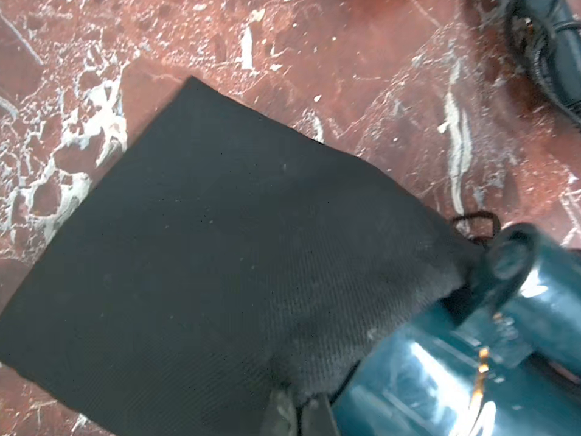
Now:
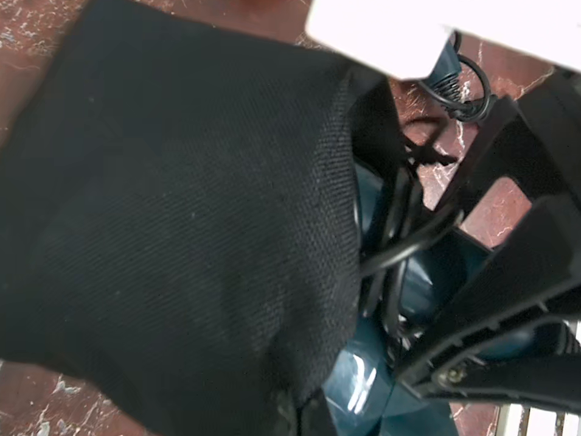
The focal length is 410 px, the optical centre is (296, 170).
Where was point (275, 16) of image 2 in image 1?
[395, 27]
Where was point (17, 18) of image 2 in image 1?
[153, 29]
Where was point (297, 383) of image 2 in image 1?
on the gripper
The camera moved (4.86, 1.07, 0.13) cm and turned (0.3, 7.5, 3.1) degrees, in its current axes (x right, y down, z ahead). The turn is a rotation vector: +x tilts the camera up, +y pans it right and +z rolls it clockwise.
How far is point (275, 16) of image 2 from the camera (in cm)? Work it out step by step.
Match in image 1: (395, 27)
Lens distortion: small, but non-square pixels can throw off triangulation
Depth by eye ≈ 34.0 cm
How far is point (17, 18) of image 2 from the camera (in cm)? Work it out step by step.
Match in image 1: (153, 29)
Lens distortion: small, but non-square pixels can throw off triangulation
Depth by eye ≈ 30.3 cm
